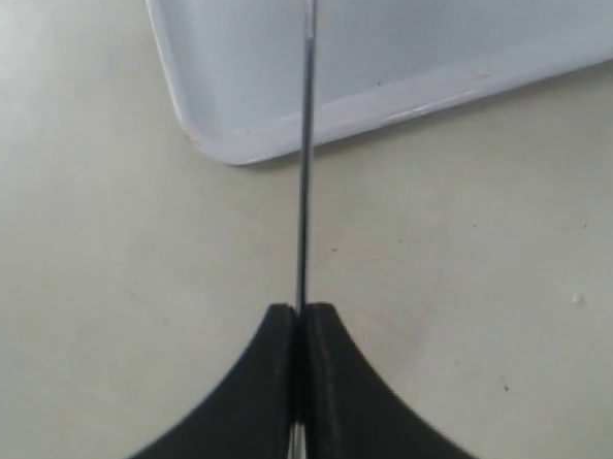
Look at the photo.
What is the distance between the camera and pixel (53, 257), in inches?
roughly 10.1 inches
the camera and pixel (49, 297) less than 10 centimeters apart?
no
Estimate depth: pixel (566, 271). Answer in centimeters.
roughly 22.0 centimeters
